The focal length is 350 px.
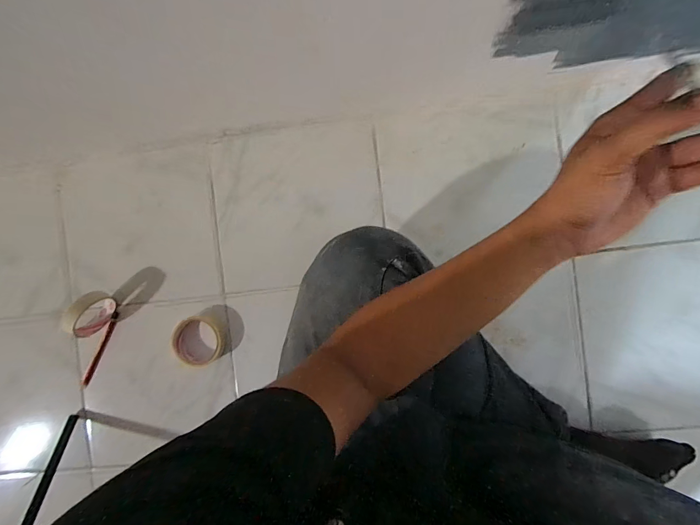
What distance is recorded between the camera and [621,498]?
0.425 meters

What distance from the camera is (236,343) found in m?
0.633

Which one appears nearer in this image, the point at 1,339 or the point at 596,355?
the point at 596,355

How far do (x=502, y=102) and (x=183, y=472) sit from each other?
646 mm

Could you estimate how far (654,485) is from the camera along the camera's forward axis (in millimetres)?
448

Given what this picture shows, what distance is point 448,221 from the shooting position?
2.017 feet

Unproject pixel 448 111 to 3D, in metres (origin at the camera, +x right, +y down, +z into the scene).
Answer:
(0.168, -0.255, 0.593)

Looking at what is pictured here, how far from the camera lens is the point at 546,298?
589mm

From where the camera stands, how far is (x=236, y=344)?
0.633 meters

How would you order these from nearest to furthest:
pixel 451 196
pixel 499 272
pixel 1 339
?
pixel 499 272, pixel 451 196, pixel 1 339

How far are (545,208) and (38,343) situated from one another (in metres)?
0.967

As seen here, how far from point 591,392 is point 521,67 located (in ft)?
1.780

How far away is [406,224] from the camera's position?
2.008 ft

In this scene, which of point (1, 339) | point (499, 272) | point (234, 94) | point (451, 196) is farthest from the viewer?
point (1, 339)

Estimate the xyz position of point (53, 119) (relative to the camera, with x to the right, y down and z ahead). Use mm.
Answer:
(-618, -298, 730)

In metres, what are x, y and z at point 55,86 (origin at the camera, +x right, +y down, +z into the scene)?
(-0.602, -0.360, 0.716)

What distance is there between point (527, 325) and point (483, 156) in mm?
298

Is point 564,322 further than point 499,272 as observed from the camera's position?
Yes

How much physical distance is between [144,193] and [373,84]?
0.458 m

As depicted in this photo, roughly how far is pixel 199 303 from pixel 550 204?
579mm

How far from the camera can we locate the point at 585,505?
41.8 cm

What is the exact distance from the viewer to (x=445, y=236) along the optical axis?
615 millimetres

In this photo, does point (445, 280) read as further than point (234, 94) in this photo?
No
